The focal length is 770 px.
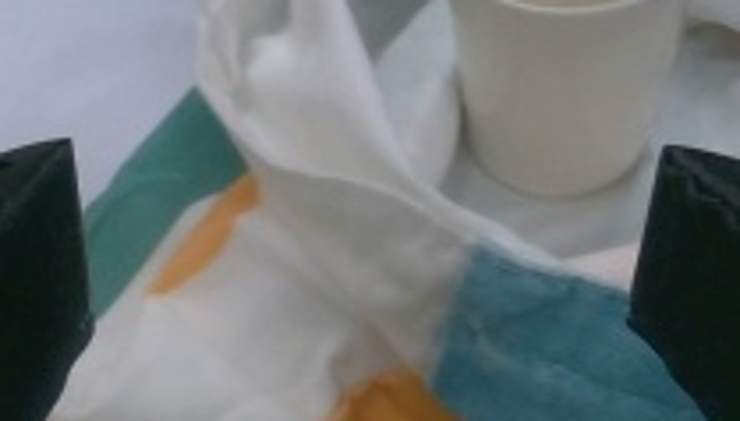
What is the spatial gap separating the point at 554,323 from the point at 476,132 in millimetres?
119

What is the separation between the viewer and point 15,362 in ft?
0.27

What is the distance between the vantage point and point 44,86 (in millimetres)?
306

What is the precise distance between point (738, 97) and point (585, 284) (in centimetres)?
18.5

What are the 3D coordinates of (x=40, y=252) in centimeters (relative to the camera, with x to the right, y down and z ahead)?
(-4.0, 0.5, 9.0)

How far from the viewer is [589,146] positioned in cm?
25.6

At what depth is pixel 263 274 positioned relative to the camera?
227mm

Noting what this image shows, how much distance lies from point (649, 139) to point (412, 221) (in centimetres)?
14.9

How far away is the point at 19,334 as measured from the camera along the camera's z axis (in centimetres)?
8.4

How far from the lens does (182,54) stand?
0.32m

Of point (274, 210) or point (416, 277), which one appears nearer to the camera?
point (416, 277)

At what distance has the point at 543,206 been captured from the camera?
0.917ft

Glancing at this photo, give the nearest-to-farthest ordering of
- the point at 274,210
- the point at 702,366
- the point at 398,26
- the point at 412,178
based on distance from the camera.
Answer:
1. the point at 702,366
2. the point at 412,178
3. the point at 274,210
4. the point at 398,26

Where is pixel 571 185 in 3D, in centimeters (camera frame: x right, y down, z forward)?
(7.0, -0.8, 27.6)

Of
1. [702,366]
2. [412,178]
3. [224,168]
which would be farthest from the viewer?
[224,168]

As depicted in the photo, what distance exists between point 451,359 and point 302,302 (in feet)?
0.18

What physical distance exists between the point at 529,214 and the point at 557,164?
22 millimetres

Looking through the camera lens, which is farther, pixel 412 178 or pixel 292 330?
pixel 292 330

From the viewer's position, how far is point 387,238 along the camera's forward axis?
7.18 inches

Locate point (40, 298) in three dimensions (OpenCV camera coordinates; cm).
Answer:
(-4.0, 1.1, 9.0)

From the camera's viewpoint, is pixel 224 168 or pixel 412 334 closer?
pixel 412 334

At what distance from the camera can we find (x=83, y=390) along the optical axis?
0.19m
